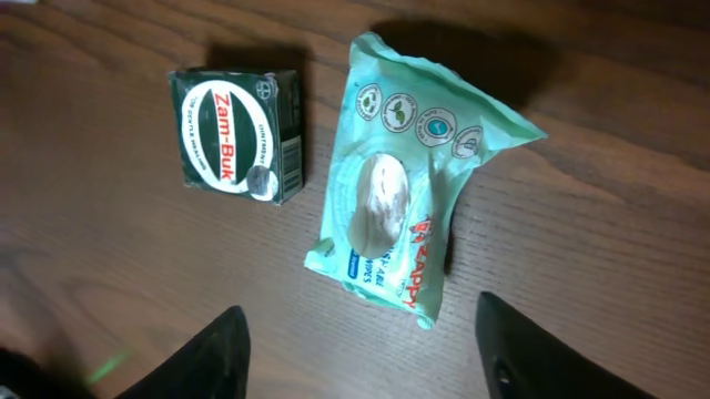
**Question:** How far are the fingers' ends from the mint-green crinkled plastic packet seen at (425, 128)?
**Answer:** around 7.2 cm

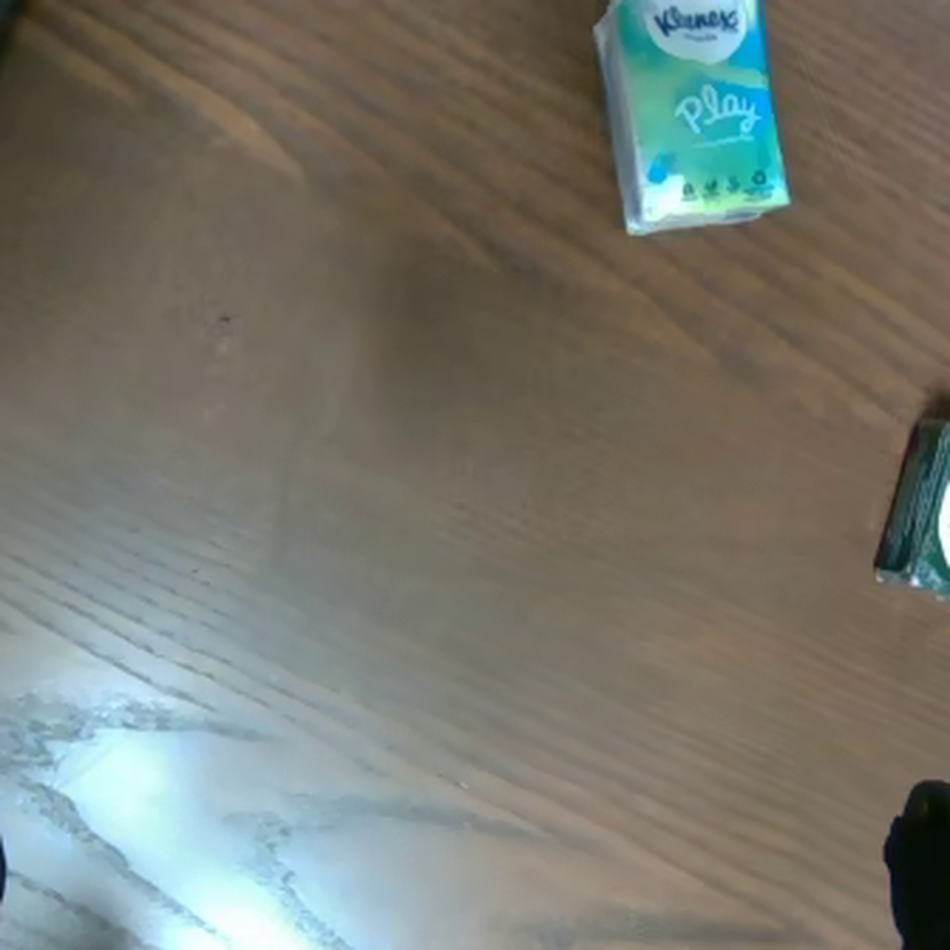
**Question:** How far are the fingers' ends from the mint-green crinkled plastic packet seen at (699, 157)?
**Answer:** around 26.8 cm

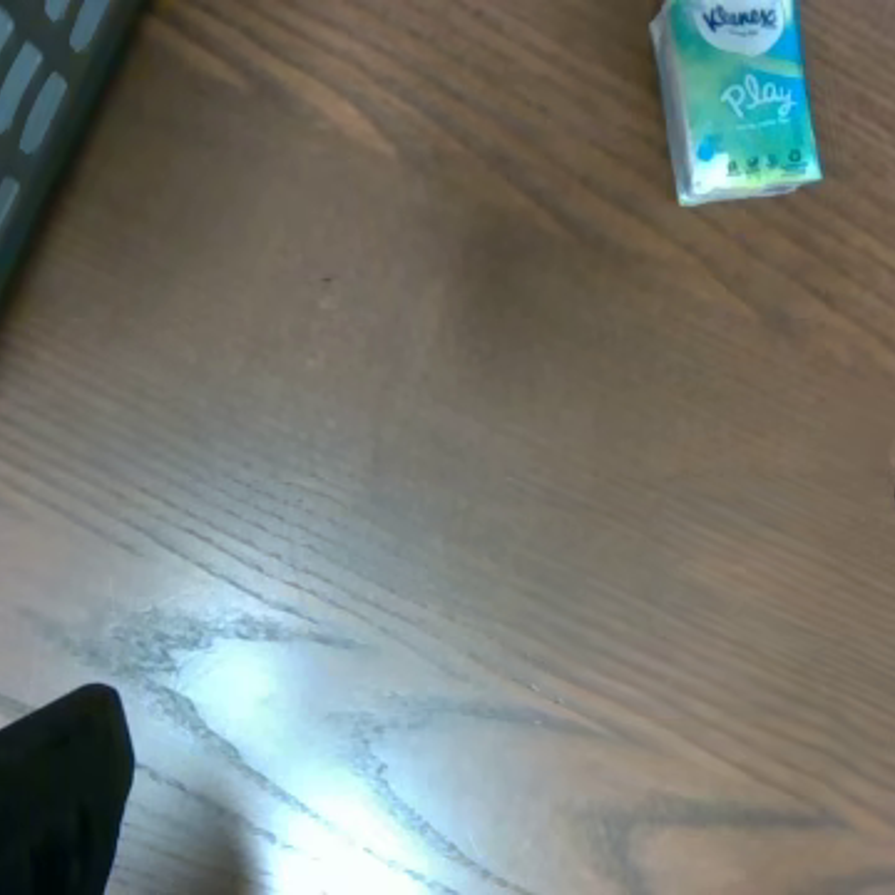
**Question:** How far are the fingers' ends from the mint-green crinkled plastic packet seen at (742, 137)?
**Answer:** around 26.8 cm

